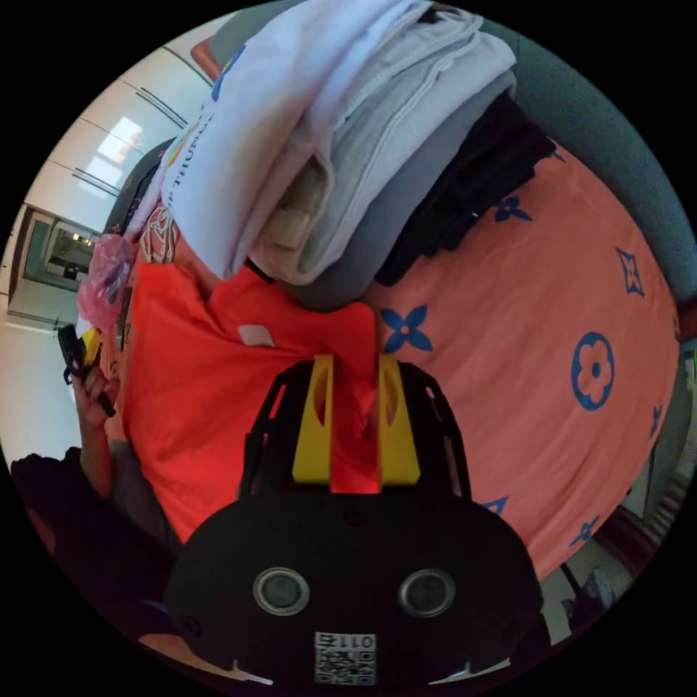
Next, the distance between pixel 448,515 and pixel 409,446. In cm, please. Close to 2.9 cm.
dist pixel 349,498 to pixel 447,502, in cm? About 2.8 cm apart.
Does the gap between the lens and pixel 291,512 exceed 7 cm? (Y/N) N
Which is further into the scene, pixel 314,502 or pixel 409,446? Pixel 409,446 is more distant.
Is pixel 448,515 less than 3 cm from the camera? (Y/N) N
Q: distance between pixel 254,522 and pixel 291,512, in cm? I get 1.1 cm.
